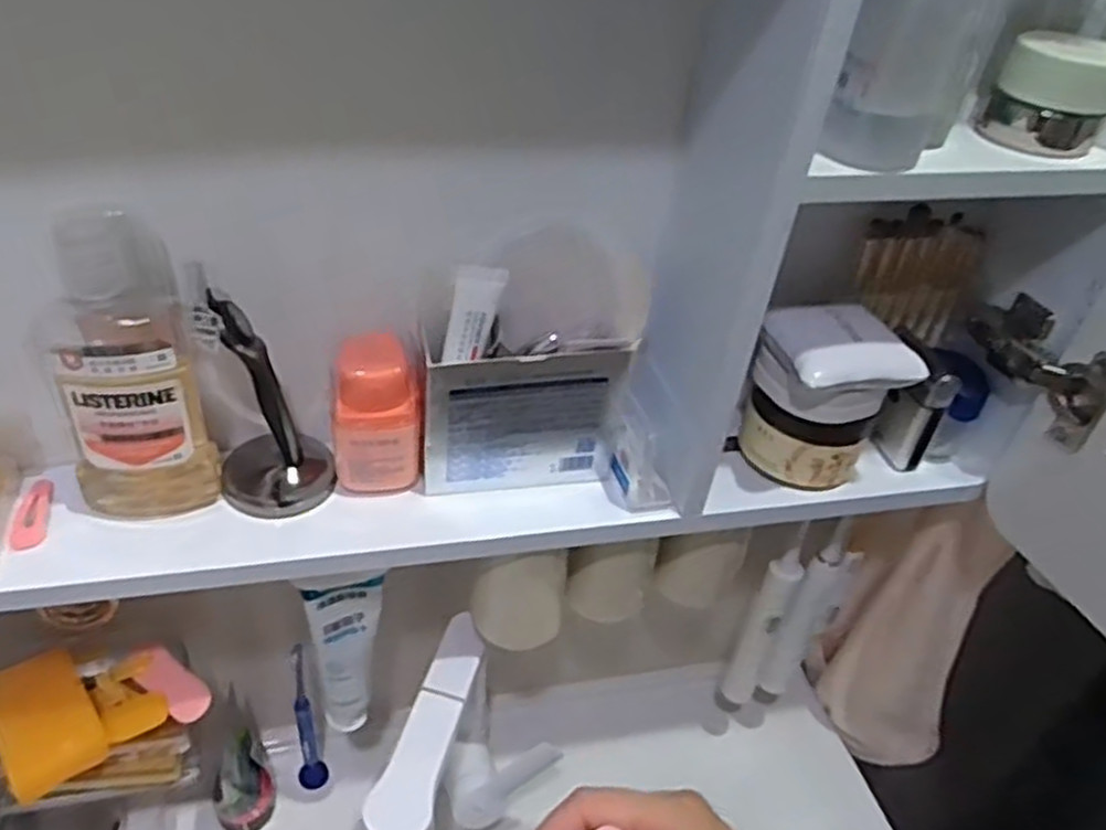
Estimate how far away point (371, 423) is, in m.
0.476
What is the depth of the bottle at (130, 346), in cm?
45.3
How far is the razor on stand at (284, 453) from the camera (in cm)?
49.2
